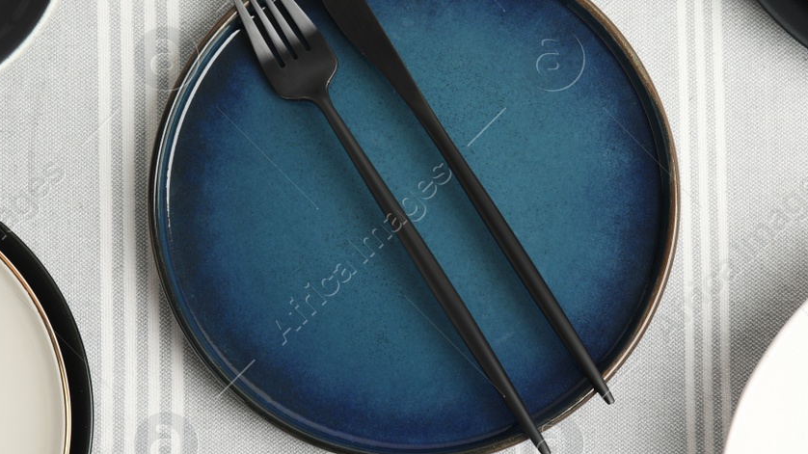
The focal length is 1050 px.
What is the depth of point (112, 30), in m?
0.416
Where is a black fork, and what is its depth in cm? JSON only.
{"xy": [309, 80], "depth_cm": 40.2}
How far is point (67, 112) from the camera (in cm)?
41.8
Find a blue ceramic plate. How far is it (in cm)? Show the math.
Pixel: (333, 244)
Edges: (198, 346), (642, 68)
Span in the image = √((642 − 198)² + (346 − 68)²) = 524 px
Real span ≈ 20.3 cm
Depth = focal length × real span ÷ span in the image = 1050 × 20.3 ÷ 524 = 40.7 cm
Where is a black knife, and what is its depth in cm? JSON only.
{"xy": [413, 95], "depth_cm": 40.1}
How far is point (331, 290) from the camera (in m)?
0.407
